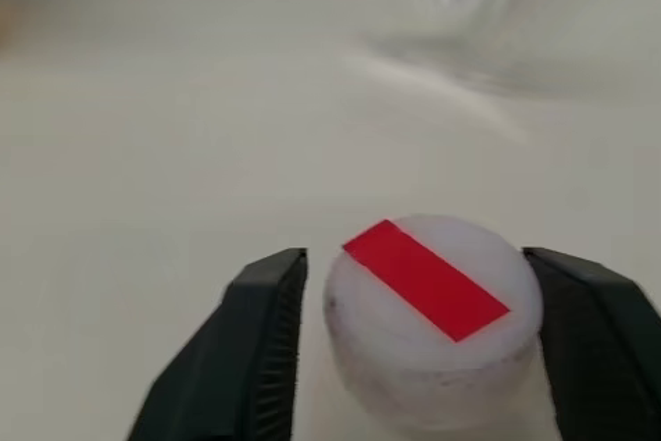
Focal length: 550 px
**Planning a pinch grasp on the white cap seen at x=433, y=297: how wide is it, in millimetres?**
About 34 millimetres across.

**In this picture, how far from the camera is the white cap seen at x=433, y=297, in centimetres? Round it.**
I'd estimate 9 centimetres.

